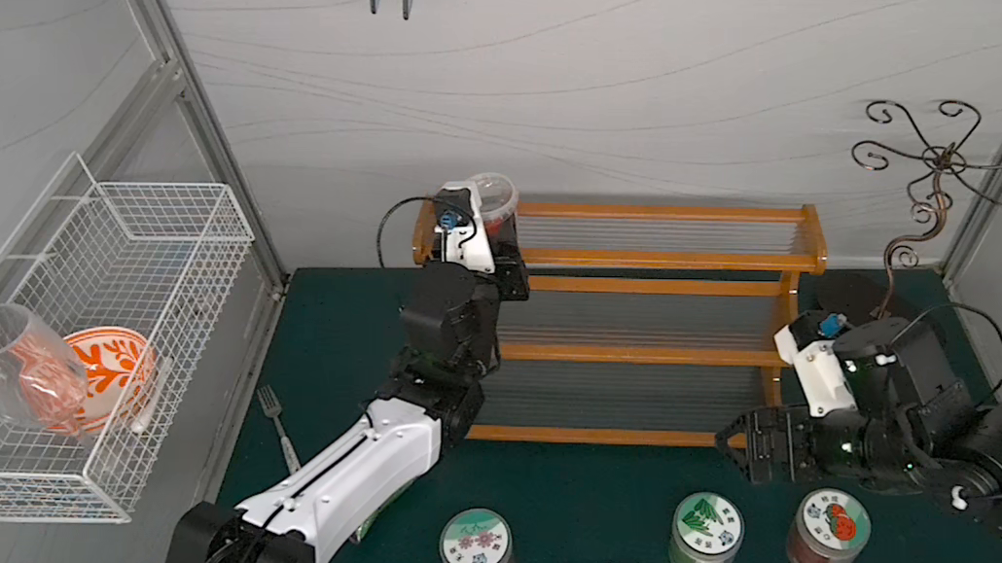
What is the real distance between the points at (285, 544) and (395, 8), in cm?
56.6
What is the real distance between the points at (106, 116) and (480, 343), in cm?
56.8
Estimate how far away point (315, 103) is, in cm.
103.2
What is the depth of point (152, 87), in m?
0.90
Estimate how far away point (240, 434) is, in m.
1.04
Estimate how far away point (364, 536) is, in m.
0.91
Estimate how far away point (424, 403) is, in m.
0.63
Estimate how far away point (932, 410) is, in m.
0.50
